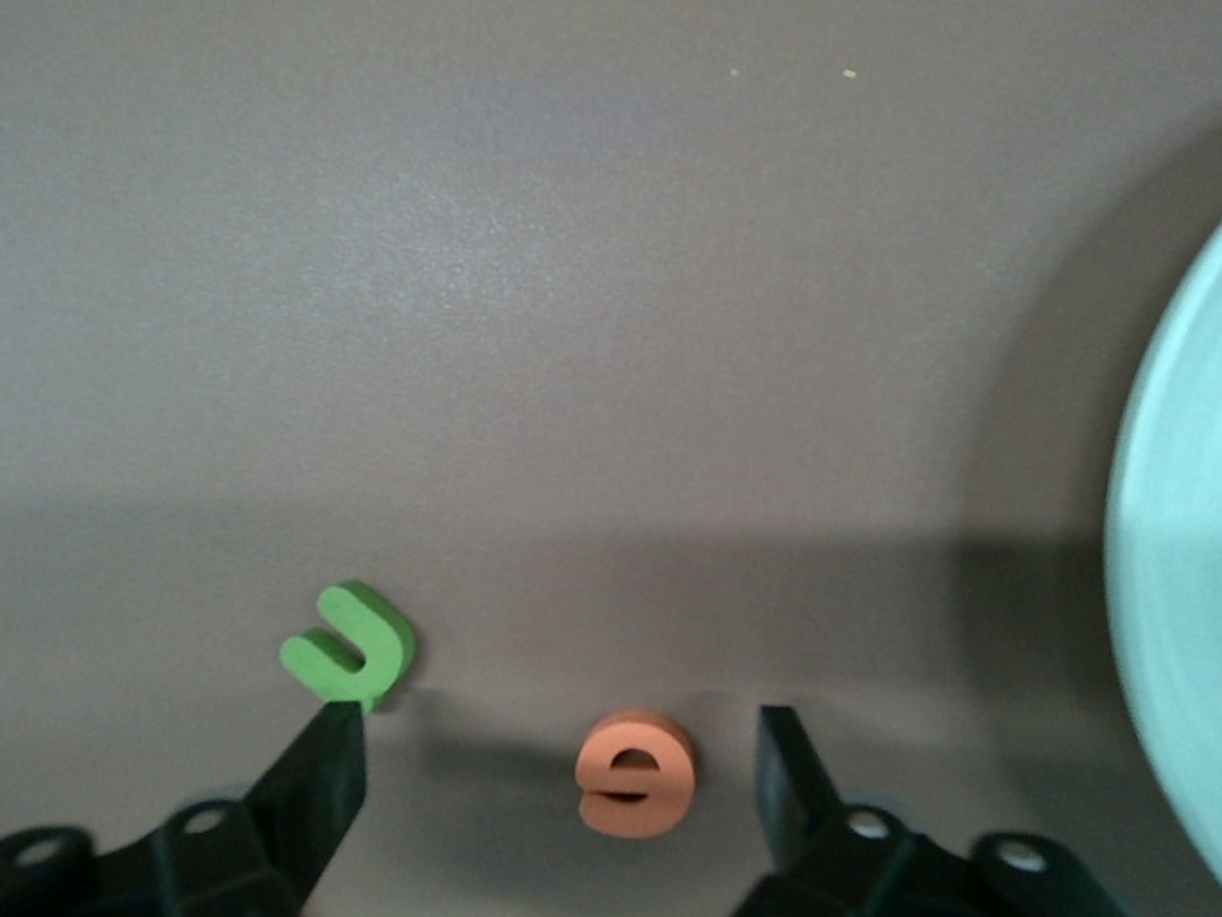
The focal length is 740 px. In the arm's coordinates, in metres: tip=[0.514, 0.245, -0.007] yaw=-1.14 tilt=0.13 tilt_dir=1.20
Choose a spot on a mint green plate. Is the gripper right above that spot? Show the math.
Mint green plate: pixel (1165, 501)
Going straight down, the gripper lands at: (567, 729)
Gap right in the image ~ 0.115 m
Gap up in the image ~ 0.051 m
Image right, in the arm's axes = (cos(yaw), sin(yaw)) = (cos(-1.14), sin(-1.14)) = (0.418, -0.909)
Image up, in the arm's axes = (-sin(yaw), cos(yaw)) = (0.909, 0.418)
Move = gap right * image right + gap up * image up = 0.115 * (0.418, -0.909) + 0.051 * (0.909, 0.418) = (0.094, -0.083) m
Goal = tip + move = (0.514, 0.245) + (0.094, -0.083) = (0.608, 0.162) m
Distance to move = sqrt(0.094**2 + (-0.083)**2) = 0.125 m
Lined up (within 0.02 m)? 0.125 >= 0.02, so no
